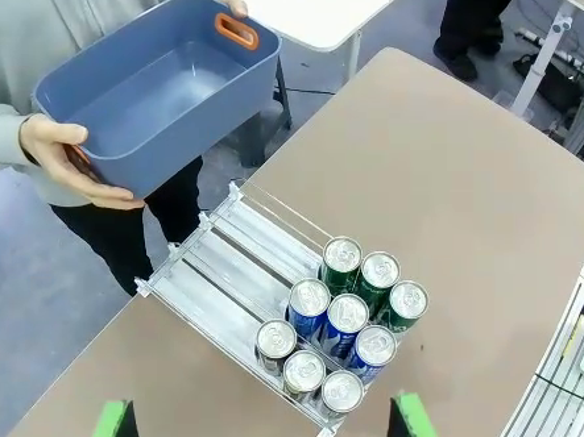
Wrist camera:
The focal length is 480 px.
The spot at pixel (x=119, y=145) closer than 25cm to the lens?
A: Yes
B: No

B: No

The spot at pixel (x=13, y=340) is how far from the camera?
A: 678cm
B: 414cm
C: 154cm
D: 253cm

C: 154cm

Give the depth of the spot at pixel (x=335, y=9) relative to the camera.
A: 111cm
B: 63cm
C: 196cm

A: 111cm

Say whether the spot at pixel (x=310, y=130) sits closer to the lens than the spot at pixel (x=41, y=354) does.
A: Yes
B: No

A: Yes

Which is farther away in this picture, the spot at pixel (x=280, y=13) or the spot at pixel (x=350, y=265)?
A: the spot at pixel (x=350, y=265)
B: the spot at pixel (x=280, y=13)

B: the spot at pixel (x=280, y=13)

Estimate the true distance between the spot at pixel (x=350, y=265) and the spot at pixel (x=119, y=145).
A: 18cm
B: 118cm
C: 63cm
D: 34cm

D: 34cm

